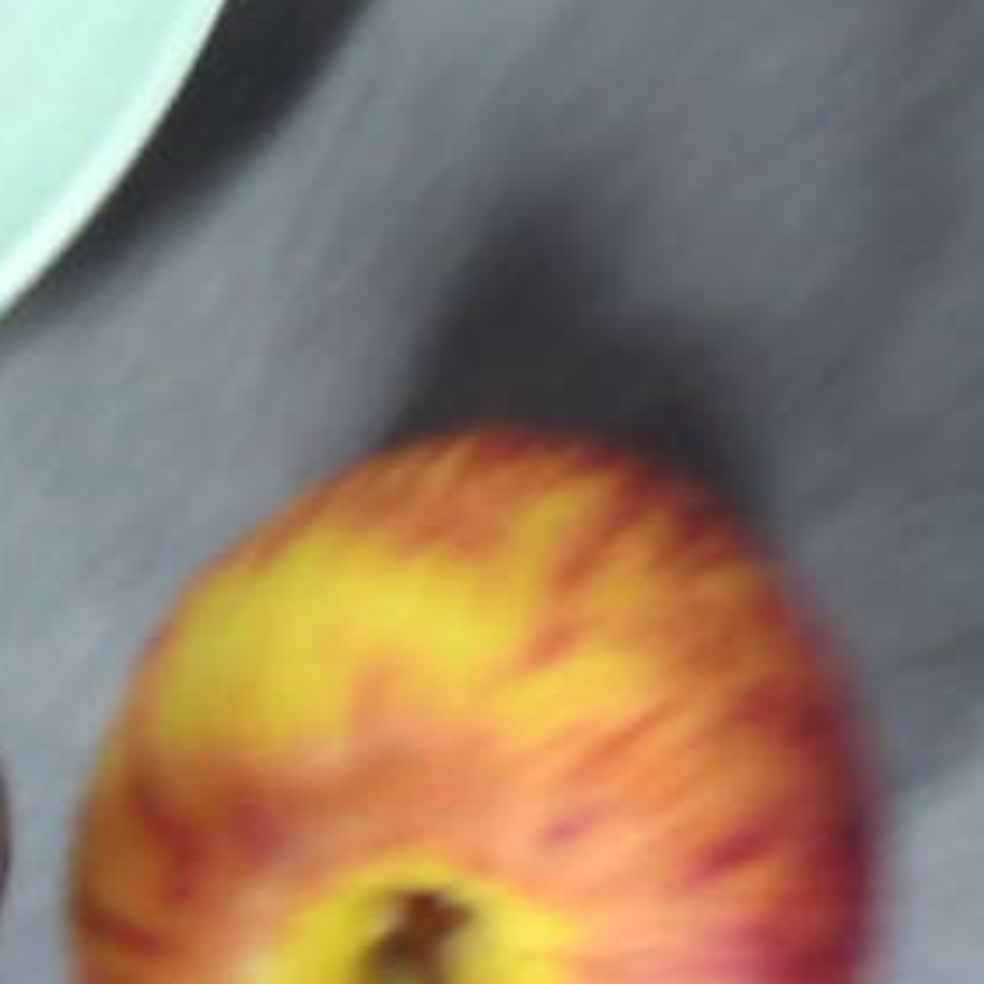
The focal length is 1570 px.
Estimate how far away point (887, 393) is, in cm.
17.5
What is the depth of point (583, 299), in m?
0.174
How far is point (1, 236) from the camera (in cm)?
15.3
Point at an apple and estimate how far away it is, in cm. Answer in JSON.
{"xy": [470, 880], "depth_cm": 11.9}
